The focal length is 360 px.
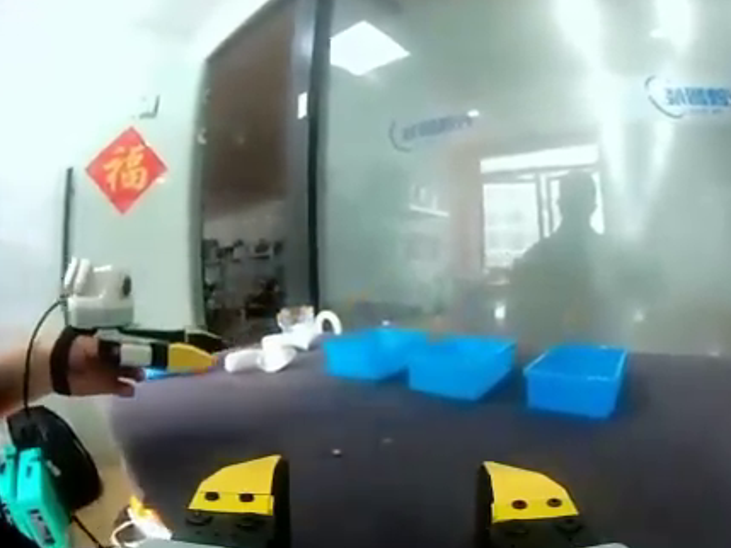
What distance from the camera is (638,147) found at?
0.516m

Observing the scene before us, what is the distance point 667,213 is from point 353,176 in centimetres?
80.9

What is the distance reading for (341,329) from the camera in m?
1.084

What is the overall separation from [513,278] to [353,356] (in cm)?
38.7

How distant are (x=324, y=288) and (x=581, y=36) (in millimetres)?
995

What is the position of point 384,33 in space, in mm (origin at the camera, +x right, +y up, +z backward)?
(42, 724, -905)

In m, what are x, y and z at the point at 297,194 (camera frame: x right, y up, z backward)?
(-0.219, 0.254, -1.125)

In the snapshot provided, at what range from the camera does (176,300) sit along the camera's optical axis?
5.483ft

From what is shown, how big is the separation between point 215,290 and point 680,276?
1859mm

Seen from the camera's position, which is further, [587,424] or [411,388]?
[411,388]

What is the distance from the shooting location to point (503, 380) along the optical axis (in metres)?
0.504

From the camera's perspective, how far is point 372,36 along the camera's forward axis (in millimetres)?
935

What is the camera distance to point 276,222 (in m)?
1.374

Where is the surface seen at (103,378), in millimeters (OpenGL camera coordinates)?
(-277, -103, -291)

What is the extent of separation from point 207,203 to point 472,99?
147.2cm

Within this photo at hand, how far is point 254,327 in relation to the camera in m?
1.560

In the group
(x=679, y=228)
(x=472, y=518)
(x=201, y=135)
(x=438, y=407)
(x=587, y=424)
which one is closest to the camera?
(x=472, y=518)

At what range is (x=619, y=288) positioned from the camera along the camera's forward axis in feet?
1.875

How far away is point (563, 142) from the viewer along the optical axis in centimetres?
61.7

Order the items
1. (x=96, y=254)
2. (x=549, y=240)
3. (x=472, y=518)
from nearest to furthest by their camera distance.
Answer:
(x=472, y=518) < (x=549, y=240) < (x=96, y=254)

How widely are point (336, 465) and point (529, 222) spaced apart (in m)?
0.605

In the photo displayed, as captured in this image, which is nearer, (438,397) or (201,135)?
(438,397)
